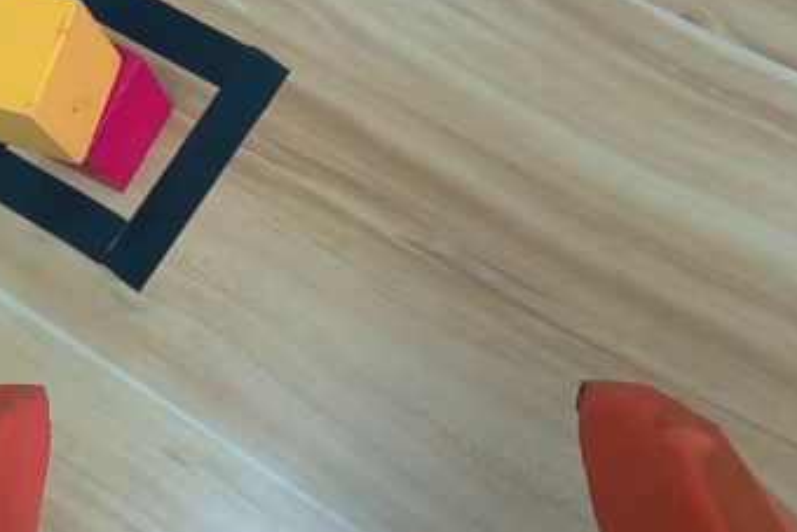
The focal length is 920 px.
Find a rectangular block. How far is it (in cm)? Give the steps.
Position in the image: (134, 116)
Edges: (111, 185), (149, 64)
Apparent span = √((149 − 111)² + (185 − 64)²) = 127 px
Real span ≈ 4.5 cm
Depth = focal length × real span / apparent span = 920 × 4.5 / 127 = 32.6 cm
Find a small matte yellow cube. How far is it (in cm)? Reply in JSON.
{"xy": [26, 64], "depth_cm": 27.7}
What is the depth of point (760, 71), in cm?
32.2
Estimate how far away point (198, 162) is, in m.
0.35
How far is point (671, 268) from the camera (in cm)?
31.6
